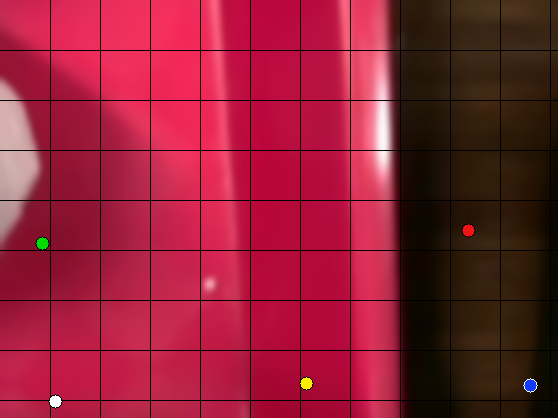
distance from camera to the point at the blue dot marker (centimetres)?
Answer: 12.0
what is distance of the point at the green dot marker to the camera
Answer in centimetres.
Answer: 10.2
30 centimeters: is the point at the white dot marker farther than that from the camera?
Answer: Nope
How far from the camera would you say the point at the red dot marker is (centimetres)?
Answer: 11.5
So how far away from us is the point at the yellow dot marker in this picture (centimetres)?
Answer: 10.1
